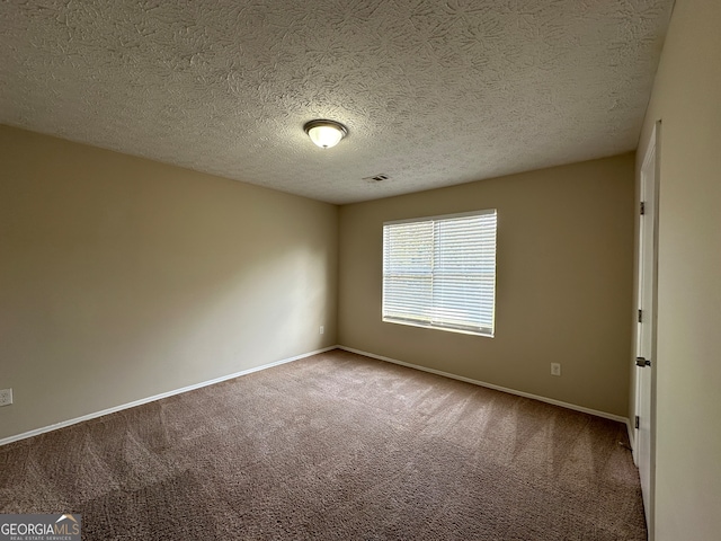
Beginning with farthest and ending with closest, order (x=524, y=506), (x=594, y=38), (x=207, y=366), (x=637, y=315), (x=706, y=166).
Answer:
(x=207, y=366) → (x=637, y=315) → (x=524, y=506) → (x=594, y=38) → (x=706, y=166)

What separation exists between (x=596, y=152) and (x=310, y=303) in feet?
12.8

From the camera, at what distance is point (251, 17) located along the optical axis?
1.31 meters

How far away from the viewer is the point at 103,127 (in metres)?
2.36

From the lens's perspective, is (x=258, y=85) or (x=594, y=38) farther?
(x=258, y=85)

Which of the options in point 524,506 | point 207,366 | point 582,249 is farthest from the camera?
point 207,366

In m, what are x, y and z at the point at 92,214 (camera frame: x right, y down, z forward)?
(-2.44, -0.51, 2.73)

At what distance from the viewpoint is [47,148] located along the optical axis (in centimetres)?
250

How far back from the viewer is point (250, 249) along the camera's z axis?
3930 mm

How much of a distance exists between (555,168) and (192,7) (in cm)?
329

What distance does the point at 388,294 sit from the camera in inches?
180

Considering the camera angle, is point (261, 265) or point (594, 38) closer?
point (594, 38)

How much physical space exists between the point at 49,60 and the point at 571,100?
3008 millimetres

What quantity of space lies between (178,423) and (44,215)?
209 cm

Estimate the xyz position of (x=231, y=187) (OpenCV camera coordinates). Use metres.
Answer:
(-1.60, -1.03, 3.72)

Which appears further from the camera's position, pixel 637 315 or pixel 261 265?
pixel 261 265

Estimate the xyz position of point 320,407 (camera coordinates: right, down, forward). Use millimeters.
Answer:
(-401, 1373, 3004)

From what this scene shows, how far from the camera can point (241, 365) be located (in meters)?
3.86

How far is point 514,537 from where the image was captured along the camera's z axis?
1568mm

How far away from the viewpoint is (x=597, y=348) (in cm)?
285

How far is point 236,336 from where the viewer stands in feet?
12.4

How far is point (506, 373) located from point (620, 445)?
1.13 meters

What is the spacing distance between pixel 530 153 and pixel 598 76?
3.74 feet
